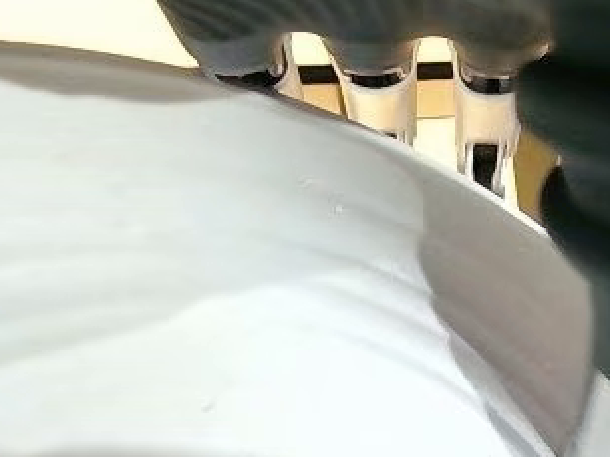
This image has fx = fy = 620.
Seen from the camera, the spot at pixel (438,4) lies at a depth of 81 millimetres.
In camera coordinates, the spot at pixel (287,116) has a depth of 112 millimetres.
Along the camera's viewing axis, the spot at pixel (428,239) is 110 millimetres out.
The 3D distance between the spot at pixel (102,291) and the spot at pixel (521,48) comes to 81 millimetres.
